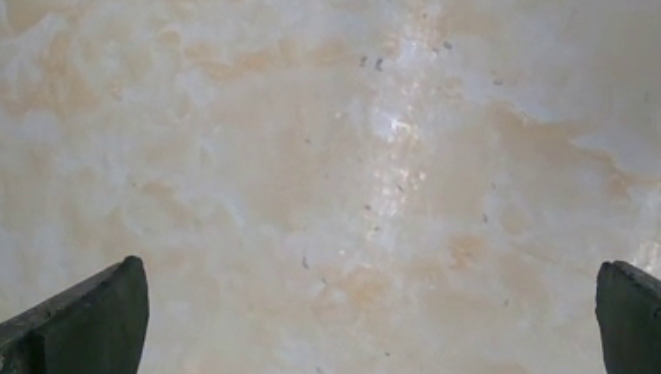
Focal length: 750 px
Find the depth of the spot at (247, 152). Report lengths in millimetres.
Around 316 millimetres.
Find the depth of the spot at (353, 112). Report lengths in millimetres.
Around 282 millimetres.
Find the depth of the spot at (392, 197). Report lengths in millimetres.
Around 279 millimetres.
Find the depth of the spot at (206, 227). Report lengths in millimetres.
Around 339 millimetres.
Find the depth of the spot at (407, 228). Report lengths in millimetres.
Around 278 millimetres.
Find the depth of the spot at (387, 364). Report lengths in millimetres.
Around 296 millimetres.
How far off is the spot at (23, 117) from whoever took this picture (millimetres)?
Around 402 millimetres.
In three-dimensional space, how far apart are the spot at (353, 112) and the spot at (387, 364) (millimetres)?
Around 99 millimetres.
